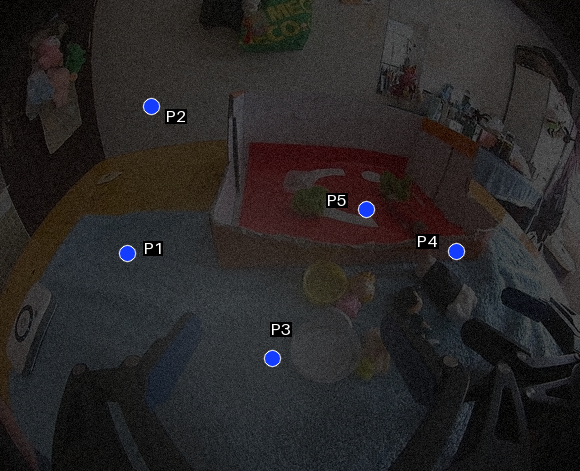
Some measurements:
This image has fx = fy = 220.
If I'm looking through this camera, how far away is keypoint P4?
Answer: ~17.7 centimeters
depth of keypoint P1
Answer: ~16.8 centimeters
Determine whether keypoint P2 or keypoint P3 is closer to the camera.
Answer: keypoint P3
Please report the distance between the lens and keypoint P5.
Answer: ~23.6 centimeters
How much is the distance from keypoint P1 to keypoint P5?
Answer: ~25.2 centimeters
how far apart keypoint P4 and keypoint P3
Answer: ~19.5 centimeters
